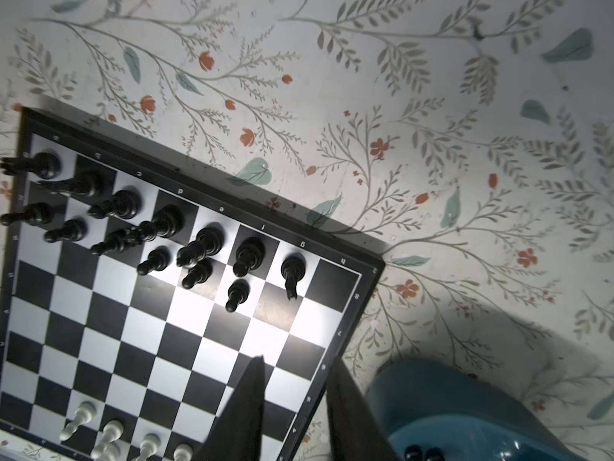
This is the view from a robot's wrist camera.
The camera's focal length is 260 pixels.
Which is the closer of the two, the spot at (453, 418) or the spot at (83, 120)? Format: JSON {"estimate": "spot at (453, 418)"}
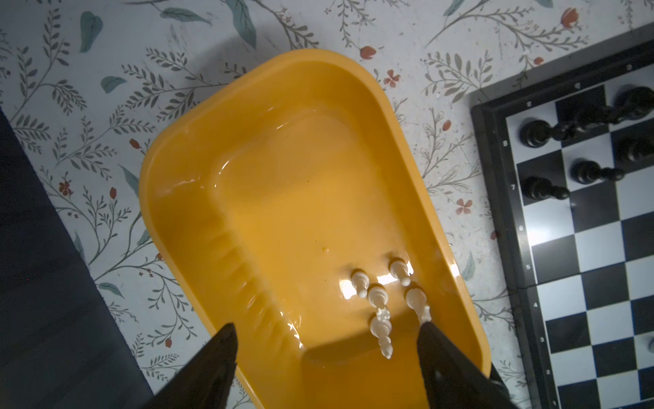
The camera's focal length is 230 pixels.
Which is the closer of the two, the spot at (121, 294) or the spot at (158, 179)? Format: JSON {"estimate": "spot at (158, 179)"}
